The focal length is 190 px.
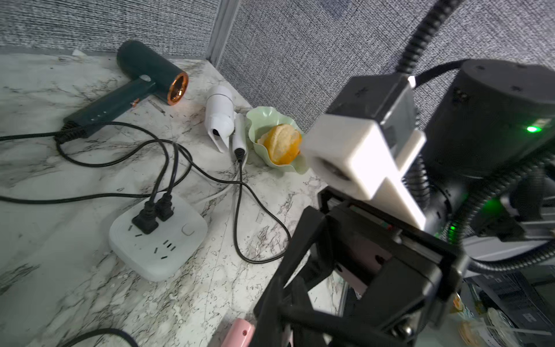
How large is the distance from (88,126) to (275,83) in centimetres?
50.1

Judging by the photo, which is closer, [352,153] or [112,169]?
[352,153]

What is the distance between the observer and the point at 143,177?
315 millimetres

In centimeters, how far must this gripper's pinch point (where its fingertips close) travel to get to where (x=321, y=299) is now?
34.3

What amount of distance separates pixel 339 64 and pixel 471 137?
20.76 inches

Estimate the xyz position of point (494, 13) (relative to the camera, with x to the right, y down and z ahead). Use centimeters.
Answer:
(44.5, -32.4, 40.9)

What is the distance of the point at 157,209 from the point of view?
0.259 meters

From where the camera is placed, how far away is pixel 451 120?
11.6cm

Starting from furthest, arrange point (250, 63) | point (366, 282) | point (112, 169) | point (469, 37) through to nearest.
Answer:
point (250, 63)
point (469, 37)
point (112, 169)
point (366, 282)

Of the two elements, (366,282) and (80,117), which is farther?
(80,117)

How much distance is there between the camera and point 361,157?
70 millimetres

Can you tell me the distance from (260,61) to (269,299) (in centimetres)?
69.7

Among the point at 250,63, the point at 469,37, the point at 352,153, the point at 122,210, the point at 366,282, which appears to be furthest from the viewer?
the point at 250,63

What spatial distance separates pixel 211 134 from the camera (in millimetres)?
409

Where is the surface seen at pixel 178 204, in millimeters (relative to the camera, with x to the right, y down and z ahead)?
(-160, 39, 294)

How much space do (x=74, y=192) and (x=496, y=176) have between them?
429 millimetres

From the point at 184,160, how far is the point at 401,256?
0.383m

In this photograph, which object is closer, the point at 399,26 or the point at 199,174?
the point at 199,174

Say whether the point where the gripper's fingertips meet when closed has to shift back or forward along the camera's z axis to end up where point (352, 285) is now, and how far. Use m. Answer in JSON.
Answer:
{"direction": "forward", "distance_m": 0.046}

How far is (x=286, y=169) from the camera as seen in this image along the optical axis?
474 millimetres

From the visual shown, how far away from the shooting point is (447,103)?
0.384ft

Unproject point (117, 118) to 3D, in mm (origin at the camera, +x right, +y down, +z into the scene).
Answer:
(-296, -97, 345)

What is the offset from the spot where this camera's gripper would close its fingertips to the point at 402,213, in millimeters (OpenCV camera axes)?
(63, -32, 9)

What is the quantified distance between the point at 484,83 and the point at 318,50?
550 mm

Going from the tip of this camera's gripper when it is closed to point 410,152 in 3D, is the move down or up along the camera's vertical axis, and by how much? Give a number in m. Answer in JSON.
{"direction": "up", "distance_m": 0.061}

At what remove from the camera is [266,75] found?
25.59 inches

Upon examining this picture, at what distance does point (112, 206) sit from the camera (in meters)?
0.270
